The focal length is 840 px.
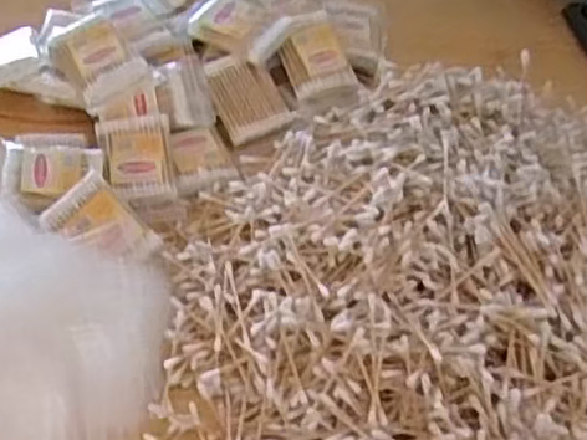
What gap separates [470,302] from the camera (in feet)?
1.795

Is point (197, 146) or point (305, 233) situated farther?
point (197, 146)

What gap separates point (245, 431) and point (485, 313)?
0.167m

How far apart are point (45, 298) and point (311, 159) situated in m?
0.218

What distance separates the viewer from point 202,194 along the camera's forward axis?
0.627 m

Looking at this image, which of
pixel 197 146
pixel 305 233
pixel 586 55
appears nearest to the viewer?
pixel 305 233

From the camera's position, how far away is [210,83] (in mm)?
681

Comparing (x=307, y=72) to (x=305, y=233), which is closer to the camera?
(x=305, y=233)

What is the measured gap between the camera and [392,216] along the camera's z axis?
57.3 centimetres

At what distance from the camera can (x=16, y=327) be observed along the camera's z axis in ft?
1.638

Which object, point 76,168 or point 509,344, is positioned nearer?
point 509,344

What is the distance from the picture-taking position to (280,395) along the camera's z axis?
0.519 m

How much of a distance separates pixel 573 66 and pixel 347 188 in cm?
34.7

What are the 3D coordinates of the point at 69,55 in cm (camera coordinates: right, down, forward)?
(-18.0, -13.2, 65.4)

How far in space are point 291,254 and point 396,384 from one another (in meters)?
0.107

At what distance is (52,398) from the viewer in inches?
18.88

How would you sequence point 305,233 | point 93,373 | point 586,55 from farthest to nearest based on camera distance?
point 586,55, point 305,233, point 93,373

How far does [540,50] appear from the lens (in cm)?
84.6

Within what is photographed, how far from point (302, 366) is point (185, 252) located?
0.123 meters

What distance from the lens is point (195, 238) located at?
1.963 feet

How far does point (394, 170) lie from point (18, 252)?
261mm

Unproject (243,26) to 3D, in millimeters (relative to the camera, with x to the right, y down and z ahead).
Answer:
(-42, -157, 682)

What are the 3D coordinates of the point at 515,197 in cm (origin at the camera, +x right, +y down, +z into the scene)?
(14.9, -1.5, 59.6)
